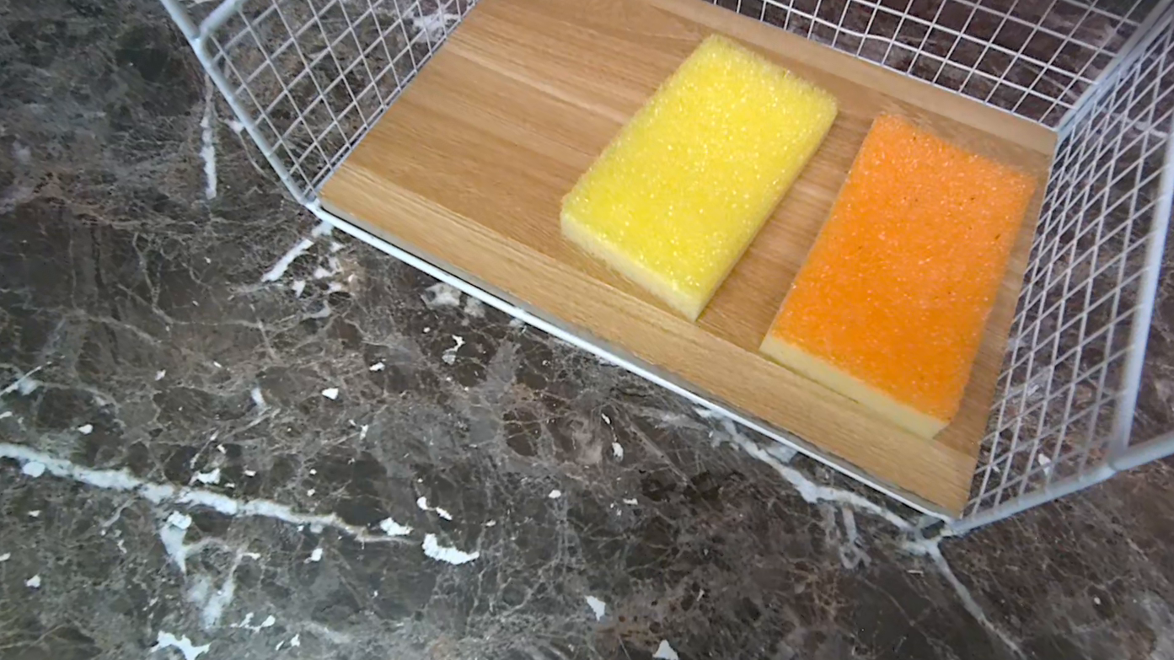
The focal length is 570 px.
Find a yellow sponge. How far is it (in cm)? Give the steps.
Pixel: (672, 204)
Edge pixels: (631, 119), (767, 216)
Apparent span = sqrt((767 - 631)^2 + (216 - 119)^2) = 167 px
Real span ≈ 7.0 cm
Depth = focal length * real span / apparent span = 570 * 7.0 / 167 = 23.9 cm
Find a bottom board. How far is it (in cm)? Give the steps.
Pixel: (458, 176)
Edge pixels: (441, 47), (1008, 329)
Apparent span = sqrt((1008 - 441)^2 + (329 - 47)^2) = 633 px
Real span ≈ 28.9 cm
Depth = focal length * real span / apparent span = 570 * 28.9 / 633 = 26.0 cm
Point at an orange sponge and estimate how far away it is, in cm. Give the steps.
Pixel: (891, 298)
Edge pixels: (822, 229), (989, 312)
Apparent span = sqrt((989 - 822)^2 + (312 - 229)^2) = 186 px
Real span ≈ 6.8 cm
Depth = focal length * real span / apparent span = 570 * 6.8 / 186 = 20.8 cm
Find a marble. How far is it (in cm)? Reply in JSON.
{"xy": [273, 481], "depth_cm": 21.9}
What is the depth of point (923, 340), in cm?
20.8
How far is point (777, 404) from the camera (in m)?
0.219
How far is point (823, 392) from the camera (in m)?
0.221
